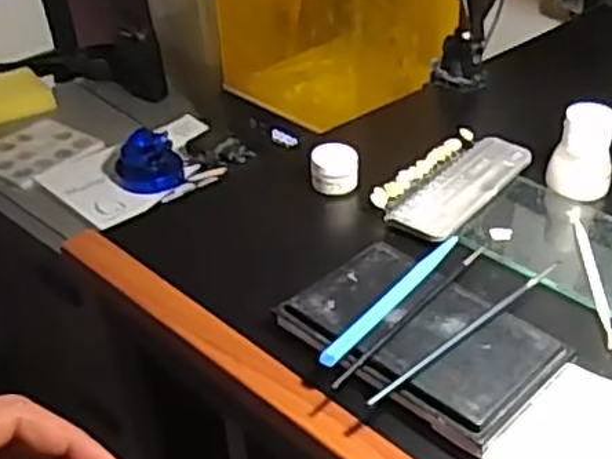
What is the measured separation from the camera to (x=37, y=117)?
1080 mm

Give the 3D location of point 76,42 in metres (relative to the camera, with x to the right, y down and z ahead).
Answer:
(-0.295, -0.248, 1.195)

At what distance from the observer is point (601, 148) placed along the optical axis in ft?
1.849

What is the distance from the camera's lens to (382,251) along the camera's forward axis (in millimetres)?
499

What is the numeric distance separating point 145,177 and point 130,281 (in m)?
0.415

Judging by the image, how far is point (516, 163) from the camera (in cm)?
60.2

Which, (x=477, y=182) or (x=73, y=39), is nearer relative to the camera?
(x=477, y=182)

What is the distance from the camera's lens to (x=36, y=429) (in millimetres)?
294

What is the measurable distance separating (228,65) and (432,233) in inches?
19.54

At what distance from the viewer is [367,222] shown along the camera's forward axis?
0.611m

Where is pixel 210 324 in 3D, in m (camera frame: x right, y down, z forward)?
(-0.052, 0.057, 0.472)

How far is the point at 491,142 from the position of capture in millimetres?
621

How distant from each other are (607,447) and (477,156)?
28.5cm

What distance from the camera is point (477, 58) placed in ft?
2.359

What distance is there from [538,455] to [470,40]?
0.420 m

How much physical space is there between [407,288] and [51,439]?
0.761 feet

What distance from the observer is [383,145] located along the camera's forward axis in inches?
28.78

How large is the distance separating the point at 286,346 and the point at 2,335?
0.919 metres

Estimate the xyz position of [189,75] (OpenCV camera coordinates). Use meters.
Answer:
(-0.136, -0.193, 1.086)
